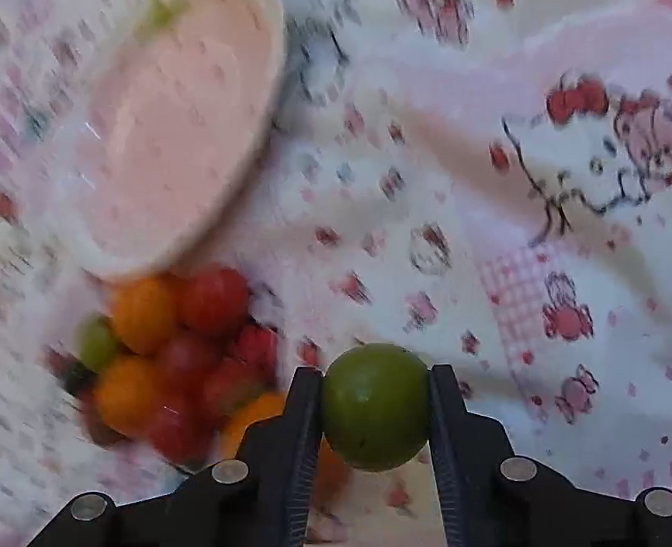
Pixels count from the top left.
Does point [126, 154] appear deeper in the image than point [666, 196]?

yes

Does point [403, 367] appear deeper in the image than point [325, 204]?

no

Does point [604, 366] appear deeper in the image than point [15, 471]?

no

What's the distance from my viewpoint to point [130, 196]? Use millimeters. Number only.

280

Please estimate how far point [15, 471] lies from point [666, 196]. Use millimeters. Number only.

440

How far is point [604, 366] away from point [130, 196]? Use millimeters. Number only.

271

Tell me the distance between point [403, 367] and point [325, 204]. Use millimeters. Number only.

100

